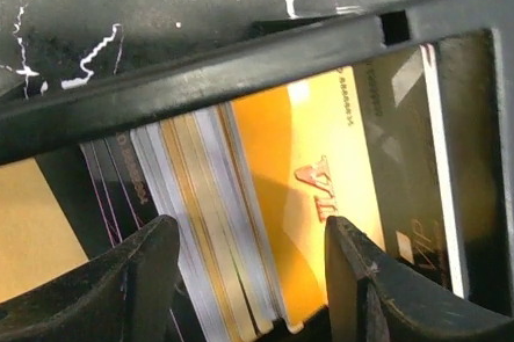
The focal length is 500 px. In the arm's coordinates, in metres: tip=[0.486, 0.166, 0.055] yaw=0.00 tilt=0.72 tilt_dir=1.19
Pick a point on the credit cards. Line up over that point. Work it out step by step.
Credit cards: pixel (221, 194)
Where the gripper would land: (237, 214)
Error right in the picture: about -0.005 m
Error up in the picture: about 0.007 m
Picture right, in the arm's axes = (cos(yaw), sin(yaw)) = (cos(0.00), sin(0.00)) = (1.000, 0.000)
Picture up, in the arm's axes = (-sin(yaw), cos(yaw)) = (0.000, 1.000)
Move = error right * picture right + error up * picture up = -0.005 * (1.000, 0.000) + 0.007 * (0.000, 1.000) = (-0.005, 0.007) m
New position = tip + move = (0.486, 0.166) + (-0.005, 0.007) = (0.481, 0.173) m
Length of the move = sqrt((-0.005)^2 + 0.007^2) = 0.009 m
Lined up to begin with (within 0.02 m)? 0.009 < 0.02, so yes
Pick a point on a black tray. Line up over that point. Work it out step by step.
Black tray: pixel (223, 74)
Where the gripper would land: (237, 214)
Error right in the picture: about -0.016 m
Error up in the picture: about 0.045 m
Picture right, in the arm's axes = (cos(yaw), sin(yaw)) = (cos(0.00), sin(0.00)) = (1.000, 0.000)
Picture up, in the arm's axes = (-sin(yaw), cos(yaw)) = (0.000, 1.000)
Move = error right * picture right + error up * picture up = -0.016 * (1.000, 0.000) + 0.045 * (0.000, 1.000) = (-0.016, 0.045) m
New position = tip + move = (0.486, 0.166) + (-0.016, 0.045) = (0.470, 0.211) m
Length of the move = sqrt((-0.016)^2 + 0.045^2) = 0.048 m
Lined up to begin with (within 0.02 m)? 0.048 >= 0.02, so no
